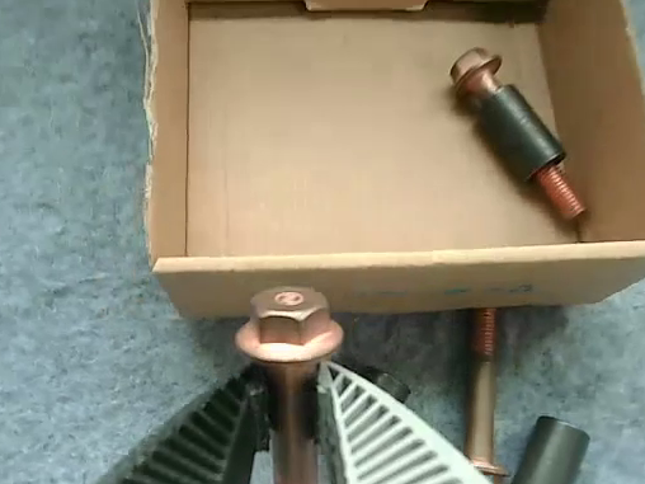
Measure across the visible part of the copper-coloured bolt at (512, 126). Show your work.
Real size ≈ 7.5 cm
Endpoints: (463, 54), (575, 217)
Size in pixels = √((575 − 463)² + (217 − 54)²) = 198 px
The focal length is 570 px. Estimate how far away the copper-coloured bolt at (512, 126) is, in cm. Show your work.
Depth = focal length × real size ÷ size in pixels = 570 × 7.5 ÷ 198 = 21.6 cm
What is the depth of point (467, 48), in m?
0.241
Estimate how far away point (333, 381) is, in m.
0.119
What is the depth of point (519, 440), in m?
0.206
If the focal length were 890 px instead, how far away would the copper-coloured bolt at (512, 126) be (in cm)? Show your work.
Depth = focal length × real size ÷ size in pixels = 890 × 7.5 ÷ 198 = 33.7 cm
